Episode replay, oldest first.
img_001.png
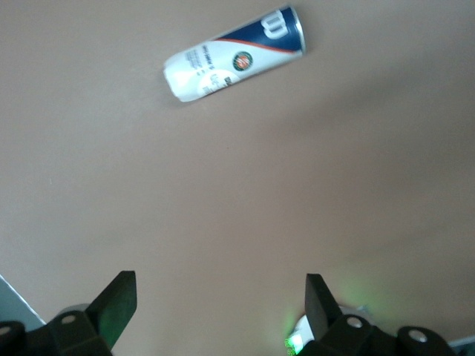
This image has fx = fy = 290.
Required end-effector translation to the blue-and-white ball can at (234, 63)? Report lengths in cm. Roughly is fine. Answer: right 0 centimeters, up 21 centimeters, forward 28 centimeters
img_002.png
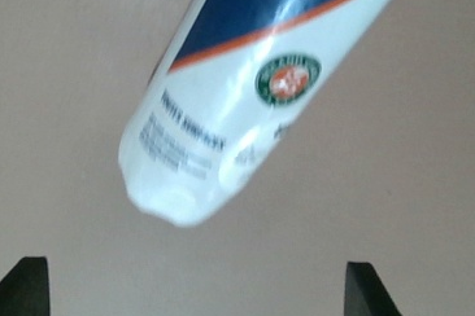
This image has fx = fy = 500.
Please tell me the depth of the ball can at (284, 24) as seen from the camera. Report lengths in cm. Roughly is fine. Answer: 20 centimeters
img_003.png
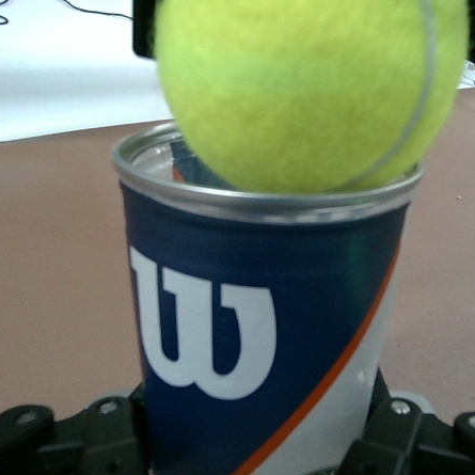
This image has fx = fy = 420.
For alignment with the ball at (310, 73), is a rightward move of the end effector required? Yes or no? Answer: yes
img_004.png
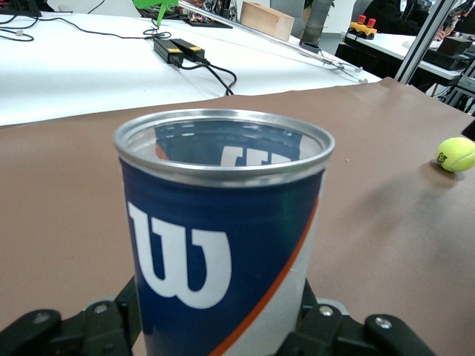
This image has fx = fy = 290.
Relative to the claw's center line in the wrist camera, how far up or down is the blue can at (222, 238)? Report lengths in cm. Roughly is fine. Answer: up 5 centimeters
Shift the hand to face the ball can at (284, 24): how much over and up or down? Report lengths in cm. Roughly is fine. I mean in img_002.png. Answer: right 3 centimeters, up 9 centimeters
